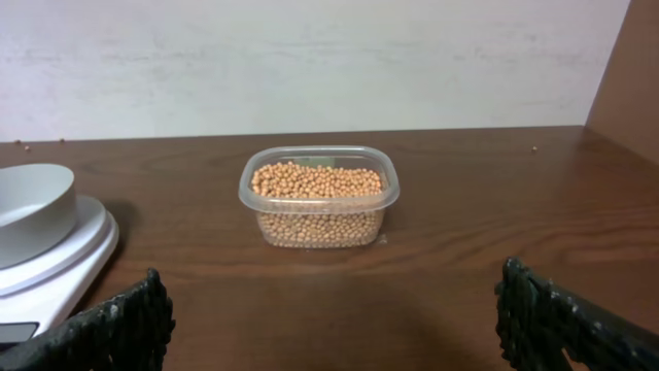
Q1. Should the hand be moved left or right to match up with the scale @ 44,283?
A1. left

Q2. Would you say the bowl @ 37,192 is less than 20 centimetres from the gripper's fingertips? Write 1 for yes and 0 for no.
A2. 0

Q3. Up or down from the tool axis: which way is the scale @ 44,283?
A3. down

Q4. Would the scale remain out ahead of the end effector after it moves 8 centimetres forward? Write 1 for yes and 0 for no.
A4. 1

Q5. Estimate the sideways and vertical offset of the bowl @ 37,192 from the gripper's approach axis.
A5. 30.0 centimetres to the left, 7.9 centimetres down

